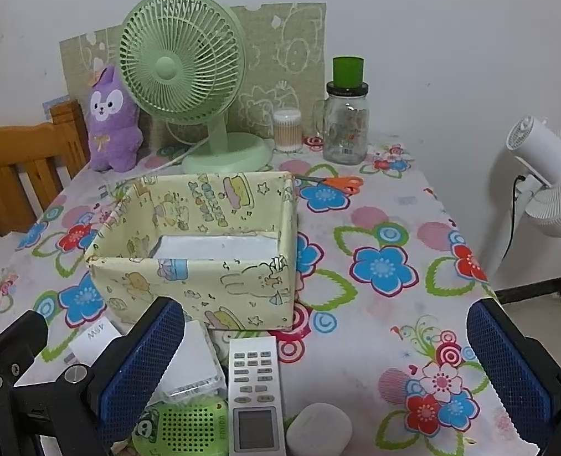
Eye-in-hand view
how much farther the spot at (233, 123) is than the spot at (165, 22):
31.2 cm
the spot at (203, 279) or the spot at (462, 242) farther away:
the spot at (462, 242)
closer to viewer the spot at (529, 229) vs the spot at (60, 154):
the spot at (60, 154)
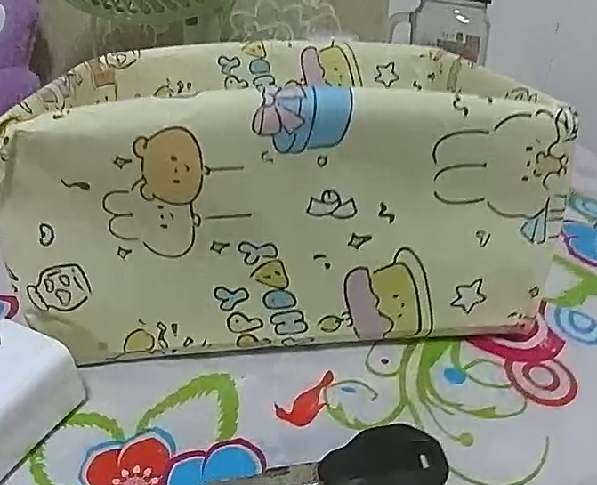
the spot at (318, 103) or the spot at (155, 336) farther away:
the spot at (155, 336)
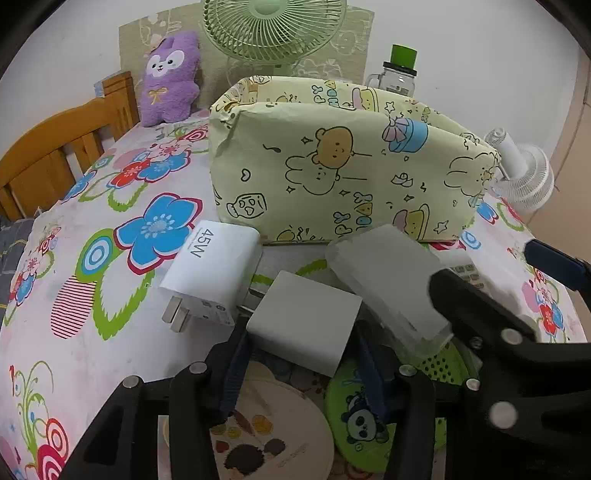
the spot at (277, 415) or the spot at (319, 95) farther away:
the spot at (319, 95)
